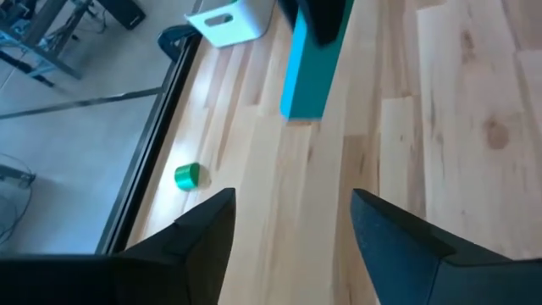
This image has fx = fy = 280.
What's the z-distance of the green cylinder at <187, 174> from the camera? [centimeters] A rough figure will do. The depth is 40 cm.
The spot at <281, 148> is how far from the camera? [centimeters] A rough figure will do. Maybe 38 cm.
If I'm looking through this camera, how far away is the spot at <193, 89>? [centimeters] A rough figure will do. Close to 52 cm.
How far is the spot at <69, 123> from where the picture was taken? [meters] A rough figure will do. That's 2.74 m.
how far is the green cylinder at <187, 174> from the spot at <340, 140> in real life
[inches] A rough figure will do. Approximately 9 in.
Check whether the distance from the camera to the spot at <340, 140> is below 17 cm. no
